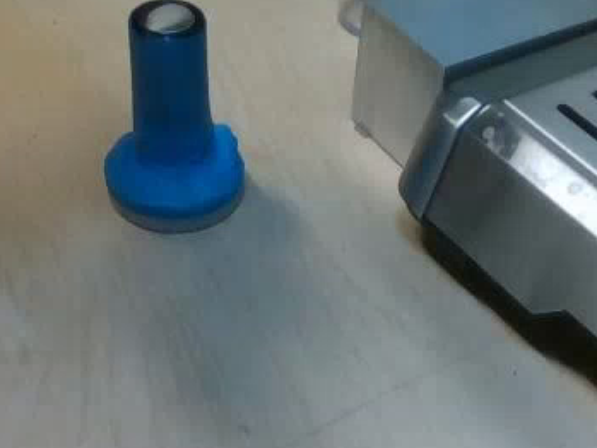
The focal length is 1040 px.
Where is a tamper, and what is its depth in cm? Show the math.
Pixel: (171, 112)
Edges: (132, 12), (189, 229)
Size in pixels = √((189 - 132)² + (229 - 12)²) = 224 px
Real size ≈ 7.5 cm
Distance = focal length · real size / size in pixels = 1040 · 7.5 / 224 = 34.8 cm
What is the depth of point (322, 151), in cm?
41.0
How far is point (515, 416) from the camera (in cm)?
32.3
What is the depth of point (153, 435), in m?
0.312
